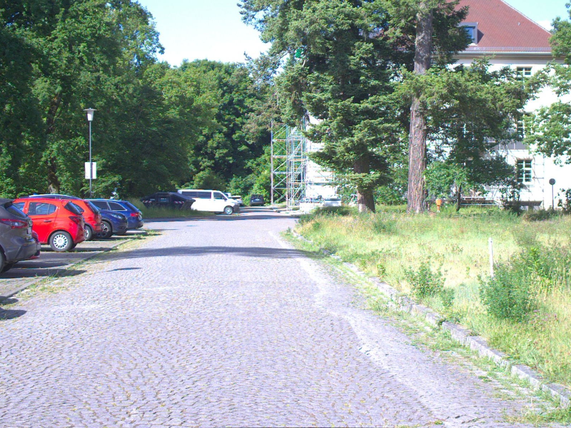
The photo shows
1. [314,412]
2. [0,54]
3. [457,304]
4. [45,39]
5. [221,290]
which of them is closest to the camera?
[314,412]

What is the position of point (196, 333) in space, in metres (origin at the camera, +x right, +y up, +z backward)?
(-0.98, -1.30, -13.40)

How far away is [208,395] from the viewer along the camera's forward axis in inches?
364

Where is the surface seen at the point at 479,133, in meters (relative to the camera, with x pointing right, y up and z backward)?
(9.00, 3.72, -56.59)

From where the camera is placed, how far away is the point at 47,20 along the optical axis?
6339cm

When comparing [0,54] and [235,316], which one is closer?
[235,316]

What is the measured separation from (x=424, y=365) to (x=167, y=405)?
129 inches

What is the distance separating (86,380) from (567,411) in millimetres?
3882

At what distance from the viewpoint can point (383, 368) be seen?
10960 millimetres

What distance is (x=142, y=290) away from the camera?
20.2 metres

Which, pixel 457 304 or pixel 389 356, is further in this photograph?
pixel 457 304

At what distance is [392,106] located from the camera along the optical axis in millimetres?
55751

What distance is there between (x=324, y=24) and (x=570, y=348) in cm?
4318

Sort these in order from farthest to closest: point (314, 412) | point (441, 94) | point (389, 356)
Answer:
point (441, 94) > point (389, 356) > point (314, 412)

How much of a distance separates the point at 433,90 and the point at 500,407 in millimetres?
42436

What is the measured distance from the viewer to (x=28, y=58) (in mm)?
61729

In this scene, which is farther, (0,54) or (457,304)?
(0,54)

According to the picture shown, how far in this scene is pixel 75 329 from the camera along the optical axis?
46.3 feet

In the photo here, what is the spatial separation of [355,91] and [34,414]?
4924 centimetres

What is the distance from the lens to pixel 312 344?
12596 mm

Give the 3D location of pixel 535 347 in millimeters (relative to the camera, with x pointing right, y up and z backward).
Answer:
(2319, -1227, -11315)

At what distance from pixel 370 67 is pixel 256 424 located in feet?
162

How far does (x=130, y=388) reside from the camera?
9.58m
